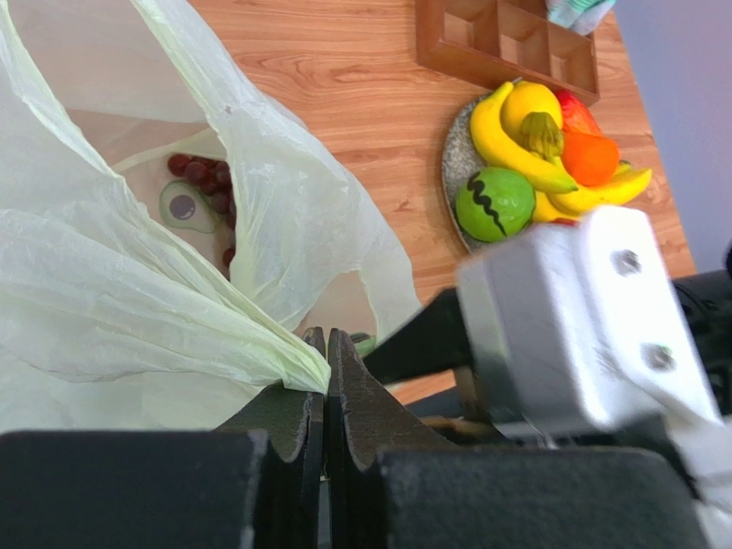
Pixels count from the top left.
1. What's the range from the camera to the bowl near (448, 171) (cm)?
around 56.9 cm
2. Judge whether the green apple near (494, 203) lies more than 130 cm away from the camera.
no
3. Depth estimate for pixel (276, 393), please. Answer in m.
around 0.096 m
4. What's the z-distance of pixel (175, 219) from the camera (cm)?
around 42.9 cm
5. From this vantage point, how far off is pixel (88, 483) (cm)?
around 3.0 cm
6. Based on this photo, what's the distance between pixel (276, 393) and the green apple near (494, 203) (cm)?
around 44.9 cm
